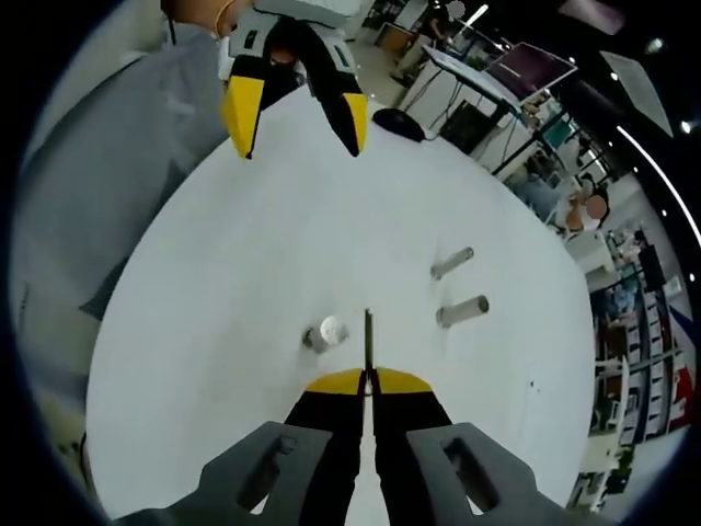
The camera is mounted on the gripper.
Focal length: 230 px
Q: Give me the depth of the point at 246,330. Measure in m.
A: 0.179 m
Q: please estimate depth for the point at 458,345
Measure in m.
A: 0.256 m
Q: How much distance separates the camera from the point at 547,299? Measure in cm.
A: 39.6 cm
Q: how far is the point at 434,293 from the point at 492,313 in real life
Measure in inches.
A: 4.5 in
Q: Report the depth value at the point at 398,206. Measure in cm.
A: 30.7 cm
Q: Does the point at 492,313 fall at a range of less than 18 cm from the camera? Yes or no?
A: No
